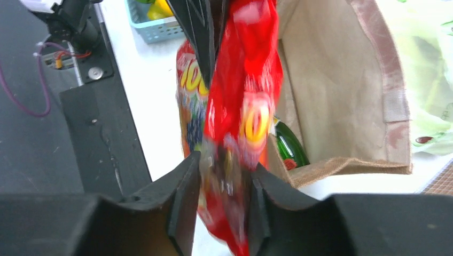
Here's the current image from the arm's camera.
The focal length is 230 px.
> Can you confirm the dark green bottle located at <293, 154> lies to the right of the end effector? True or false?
True
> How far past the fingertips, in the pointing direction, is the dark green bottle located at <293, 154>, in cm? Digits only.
16
